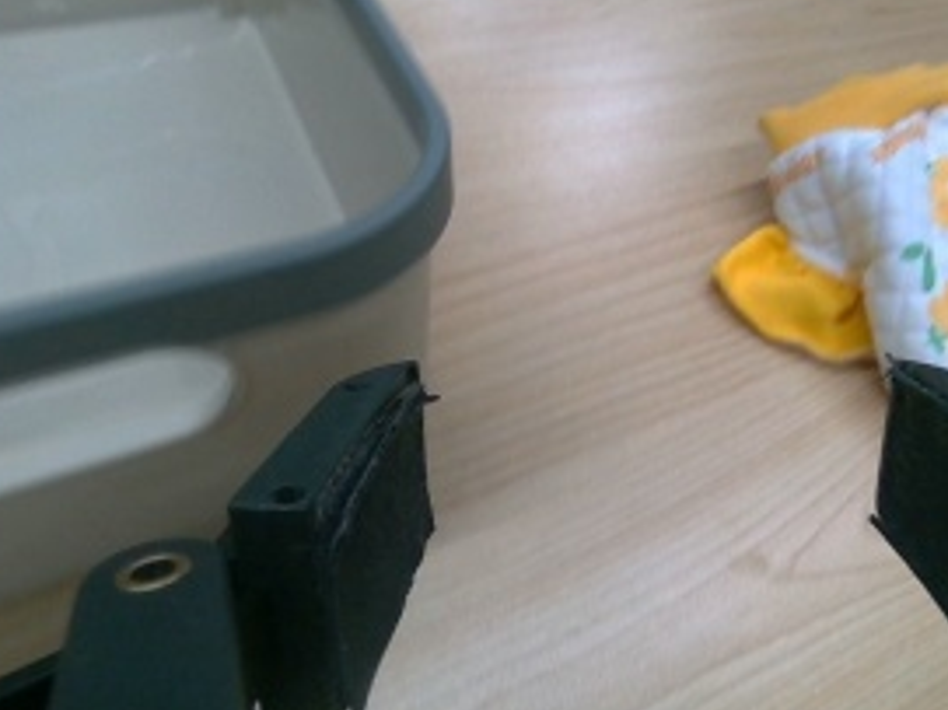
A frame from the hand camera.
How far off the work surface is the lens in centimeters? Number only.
18.3
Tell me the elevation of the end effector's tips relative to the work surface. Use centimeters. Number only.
9.1
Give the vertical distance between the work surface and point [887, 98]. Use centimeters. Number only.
4.7
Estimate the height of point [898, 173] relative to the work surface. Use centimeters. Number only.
4.6
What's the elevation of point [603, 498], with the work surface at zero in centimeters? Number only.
0.0
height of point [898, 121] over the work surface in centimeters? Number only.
4.7
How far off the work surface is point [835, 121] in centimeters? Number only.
4.1
